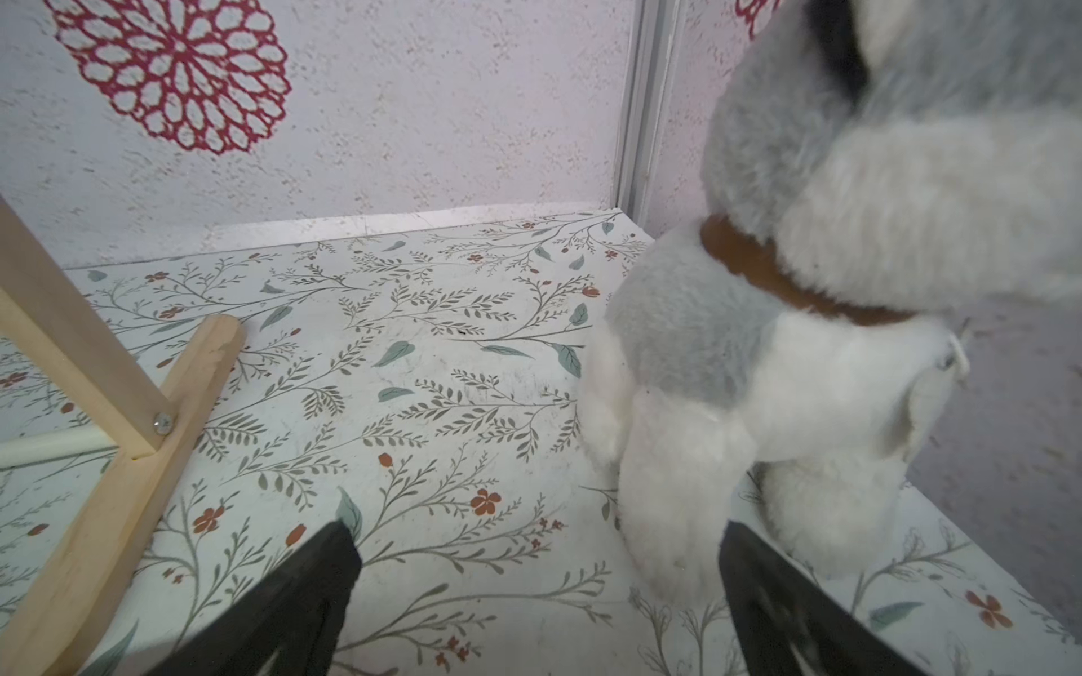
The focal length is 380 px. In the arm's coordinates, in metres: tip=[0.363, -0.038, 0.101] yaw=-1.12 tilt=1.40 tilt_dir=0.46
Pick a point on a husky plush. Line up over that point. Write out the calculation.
Husky plush: pixel (892, 163)
Where the gripper would land: (541, 668)
Offset right in the picture ≈ 0.081 m
Offset up in the picture ≈ 0.045 m
Picture right, in the arm's axes = (cos(yaw), sin(yaw)) = (cos(-1.12), sin(-1.12)) = (0.436, -0.900)
Picture up, in the arm's axes = (-sin(yaw), cos(yaw)) = (0.900, 0.436)
Move = offset right · picture right + offset up · picture up = 0.081 · (0.436, -0.900) + 0.045 · (0.900, 0.436) = (0.076, -0.053) m
Target = tip + move = (0.363, -0.038) + (0.076, -0.053) = (0.439, -0.091) m
Distance to move = √(0.076² + (-0.053)²) = 0.093 m
Lined up before the move (within 0.02 m)? 0.093 ≥ 0.02, so no
